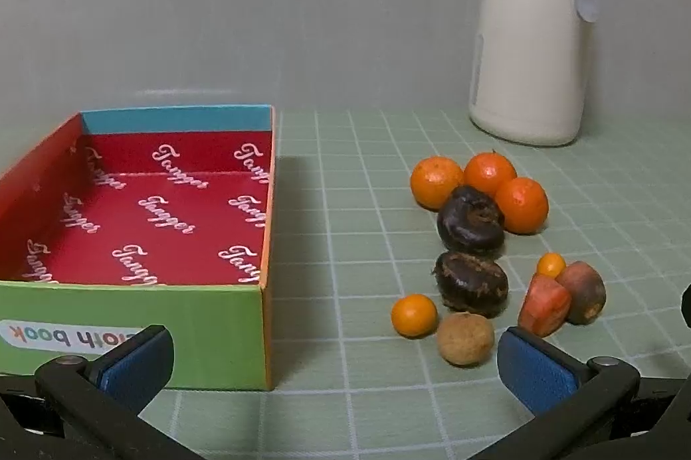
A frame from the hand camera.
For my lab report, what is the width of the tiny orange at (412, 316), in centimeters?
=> Just about 2.3 centimetres.
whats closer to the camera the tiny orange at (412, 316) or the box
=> The tiny orange is in front.
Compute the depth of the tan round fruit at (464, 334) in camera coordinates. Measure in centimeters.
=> Maybe 21.0 centimetres.
